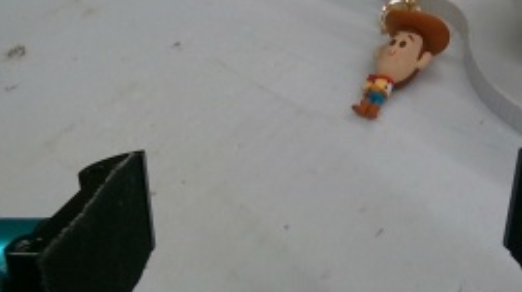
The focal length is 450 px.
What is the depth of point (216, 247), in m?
0.217
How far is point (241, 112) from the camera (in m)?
0.278
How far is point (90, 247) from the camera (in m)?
0.076
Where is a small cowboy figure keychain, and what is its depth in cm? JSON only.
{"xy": [417, 30], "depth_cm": 26.0}
